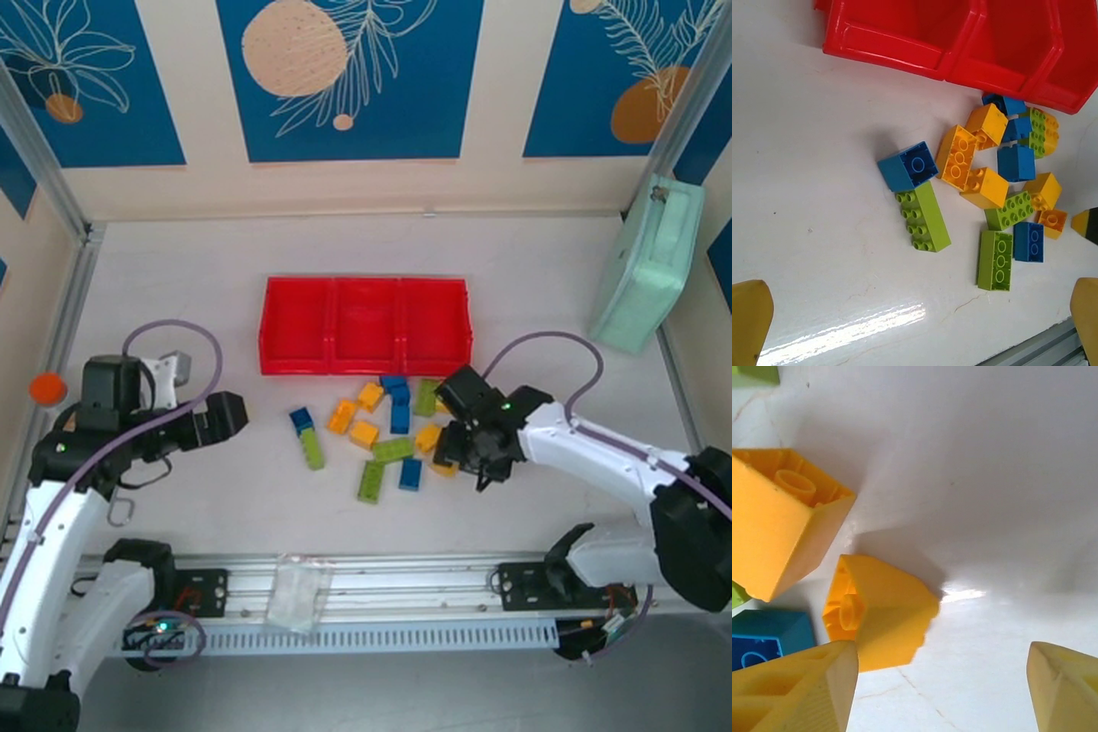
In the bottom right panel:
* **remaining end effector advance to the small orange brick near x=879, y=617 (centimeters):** 1.1
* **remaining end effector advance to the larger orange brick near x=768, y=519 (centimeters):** 1.5
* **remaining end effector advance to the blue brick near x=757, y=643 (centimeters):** 2.2
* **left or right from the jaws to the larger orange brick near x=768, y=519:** left
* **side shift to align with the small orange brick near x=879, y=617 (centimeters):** left 2.1
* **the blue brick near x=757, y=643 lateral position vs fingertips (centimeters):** left 7.6
